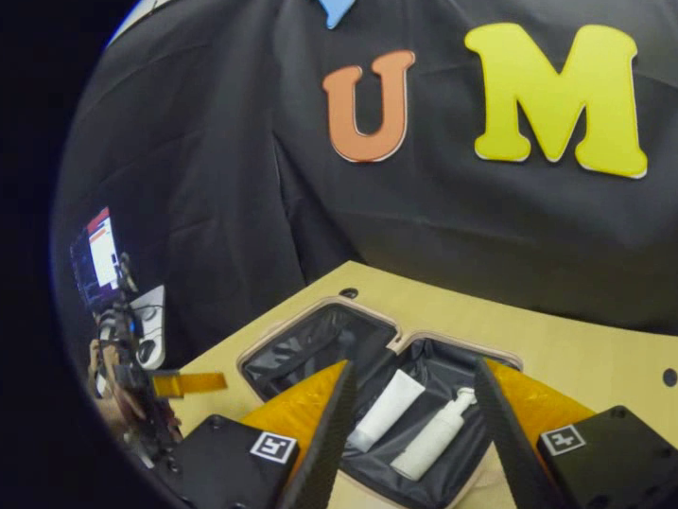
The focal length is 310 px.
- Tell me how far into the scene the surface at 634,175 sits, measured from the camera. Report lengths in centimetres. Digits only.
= 37
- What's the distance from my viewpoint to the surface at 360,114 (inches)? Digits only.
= 29
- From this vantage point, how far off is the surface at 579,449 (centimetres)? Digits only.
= 5
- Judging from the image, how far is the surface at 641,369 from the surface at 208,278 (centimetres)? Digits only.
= 133
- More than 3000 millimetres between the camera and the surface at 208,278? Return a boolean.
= false
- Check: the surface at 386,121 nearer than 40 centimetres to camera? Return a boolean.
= false
